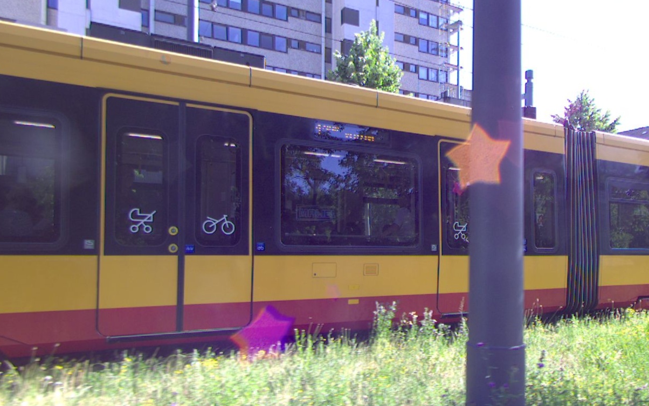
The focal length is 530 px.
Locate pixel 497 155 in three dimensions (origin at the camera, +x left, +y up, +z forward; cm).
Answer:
(-100, 27, 297)

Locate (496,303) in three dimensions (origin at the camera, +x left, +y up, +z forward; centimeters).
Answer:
(-99, -56, 294)

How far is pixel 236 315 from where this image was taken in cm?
605

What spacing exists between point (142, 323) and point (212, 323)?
27.6 inches

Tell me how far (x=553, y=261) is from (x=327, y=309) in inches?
161

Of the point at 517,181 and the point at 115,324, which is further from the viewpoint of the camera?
the point at 115,324

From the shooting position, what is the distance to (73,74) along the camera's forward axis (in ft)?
18.5

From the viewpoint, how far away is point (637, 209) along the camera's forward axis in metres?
9.02

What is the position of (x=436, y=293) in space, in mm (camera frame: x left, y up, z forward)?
(-1559, -1205, 7169)

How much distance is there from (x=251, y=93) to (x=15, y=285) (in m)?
2.98

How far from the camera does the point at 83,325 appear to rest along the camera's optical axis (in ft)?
18.0

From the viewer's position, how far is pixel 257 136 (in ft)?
20.8

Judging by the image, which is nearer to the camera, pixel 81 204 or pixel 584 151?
pixel 81 204

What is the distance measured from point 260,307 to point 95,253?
1769 millimetres

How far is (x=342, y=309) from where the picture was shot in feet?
21.5

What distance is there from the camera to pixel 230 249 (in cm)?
602

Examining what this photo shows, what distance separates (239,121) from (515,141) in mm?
3842

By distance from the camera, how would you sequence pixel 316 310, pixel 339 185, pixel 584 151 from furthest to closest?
1. pixel 584 151
2. pixel 339 185
3. pixel 316 310

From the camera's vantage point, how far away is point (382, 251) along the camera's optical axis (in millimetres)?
6824

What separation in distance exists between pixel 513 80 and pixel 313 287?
395cm

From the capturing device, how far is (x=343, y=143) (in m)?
6.66

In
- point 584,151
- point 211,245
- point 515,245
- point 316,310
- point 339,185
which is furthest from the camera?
point 584,151

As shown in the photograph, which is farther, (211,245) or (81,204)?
(211,245)
